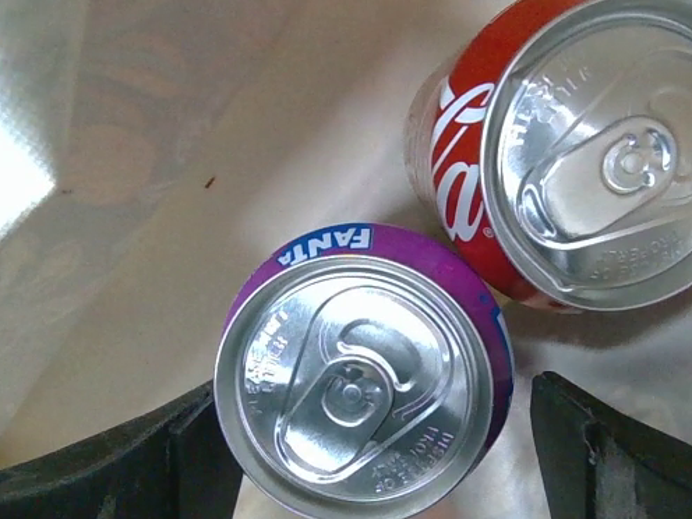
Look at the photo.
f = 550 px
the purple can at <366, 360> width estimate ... 56 mm
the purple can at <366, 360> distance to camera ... 97 mm
